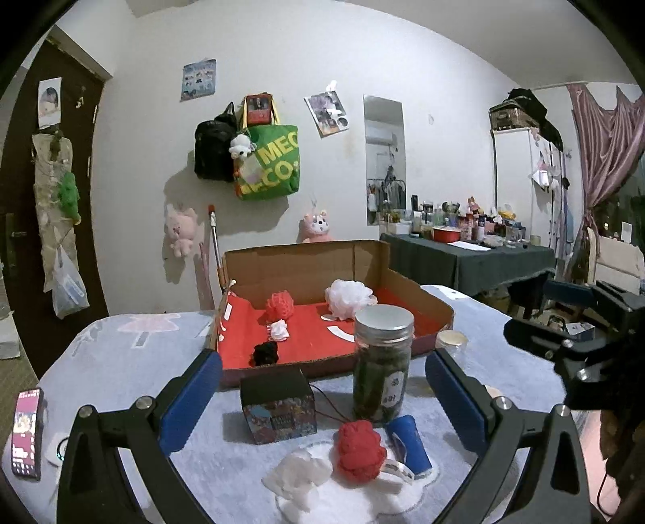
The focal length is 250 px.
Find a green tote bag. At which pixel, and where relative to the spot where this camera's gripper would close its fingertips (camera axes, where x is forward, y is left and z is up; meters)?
(269, 163), offset (0.919, 0.251, 0.577)

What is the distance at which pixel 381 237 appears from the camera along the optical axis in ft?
4.930

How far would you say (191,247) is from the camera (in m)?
1.165

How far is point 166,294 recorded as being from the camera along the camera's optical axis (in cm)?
126.1

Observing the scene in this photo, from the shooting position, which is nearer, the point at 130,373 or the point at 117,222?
the point at 130,373

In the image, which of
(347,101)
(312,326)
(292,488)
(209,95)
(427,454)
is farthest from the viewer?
(347,101)

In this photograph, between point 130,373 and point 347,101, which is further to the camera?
point 347,101

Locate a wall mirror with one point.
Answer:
[384, 161]

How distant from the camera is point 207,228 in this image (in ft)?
4.061

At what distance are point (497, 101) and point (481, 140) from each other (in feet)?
2.147

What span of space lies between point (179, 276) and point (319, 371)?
4.157 ft

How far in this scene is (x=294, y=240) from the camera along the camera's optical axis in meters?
1.395

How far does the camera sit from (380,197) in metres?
1.458

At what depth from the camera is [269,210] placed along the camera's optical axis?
130.6 cm

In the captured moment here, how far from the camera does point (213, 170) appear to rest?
103.6 cm

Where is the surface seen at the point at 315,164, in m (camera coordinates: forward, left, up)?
(1.297, 0.046, 0.653)

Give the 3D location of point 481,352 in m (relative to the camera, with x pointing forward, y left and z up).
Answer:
(0.340, -0.265, -0.121)

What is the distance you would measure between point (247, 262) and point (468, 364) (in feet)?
1.488

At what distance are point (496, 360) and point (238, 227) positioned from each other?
129.6cm
